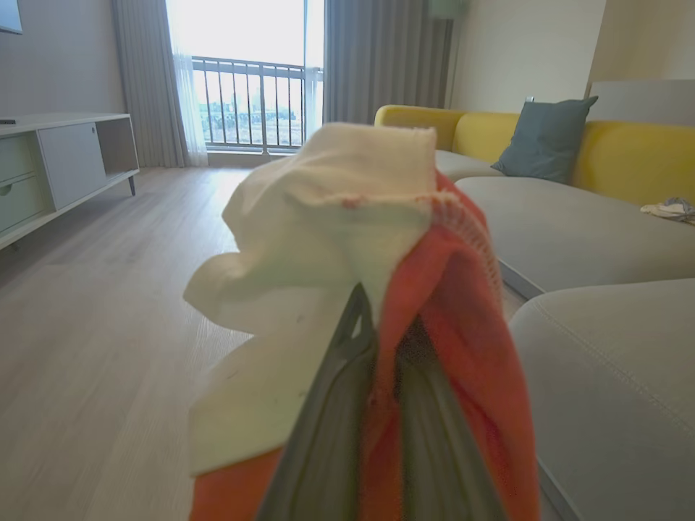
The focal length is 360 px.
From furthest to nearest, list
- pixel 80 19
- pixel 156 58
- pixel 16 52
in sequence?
1. pixel 156 58
2. pixel 80 19
3. pixel 16 52

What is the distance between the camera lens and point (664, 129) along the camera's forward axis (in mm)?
1184

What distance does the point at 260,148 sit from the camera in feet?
11.526

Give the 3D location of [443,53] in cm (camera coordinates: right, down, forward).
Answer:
(91.5, -200.8, 328.5)

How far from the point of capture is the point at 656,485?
1.190 ft

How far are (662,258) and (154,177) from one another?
3091mm

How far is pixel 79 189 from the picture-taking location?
1636 mm

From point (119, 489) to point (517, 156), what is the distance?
6.294 feet

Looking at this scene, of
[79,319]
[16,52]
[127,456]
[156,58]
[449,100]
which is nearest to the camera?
[127,456]

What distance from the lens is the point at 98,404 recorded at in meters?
0.829

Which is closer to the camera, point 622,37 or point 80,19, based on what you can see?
point 622,37

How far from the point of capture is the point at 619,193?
1.332 metres

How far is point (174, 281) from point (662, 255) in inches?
59.49

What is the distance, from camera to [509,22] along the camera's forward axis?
2.440 m

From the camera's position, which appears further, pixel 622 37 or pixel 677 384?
pixel 622 37

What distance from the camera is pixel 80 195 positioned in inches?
64.79

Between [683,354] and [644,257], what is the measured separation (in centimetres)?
50.1

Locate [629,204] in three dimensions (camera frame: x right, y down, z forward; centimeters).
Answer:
(103.4, -20.6, 118.1)

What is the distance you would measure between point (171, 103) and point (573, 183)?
303.0 centimetres

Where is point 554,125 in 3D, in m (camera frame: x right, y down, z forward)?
(0.980, -0.643, 1.565)

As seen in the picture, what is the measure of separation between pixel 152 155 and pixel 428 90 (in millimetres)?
2567

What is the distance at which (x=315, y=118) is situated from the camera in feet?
11.329

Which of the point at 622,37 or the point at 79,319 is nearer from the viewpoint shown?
the point at 79,319
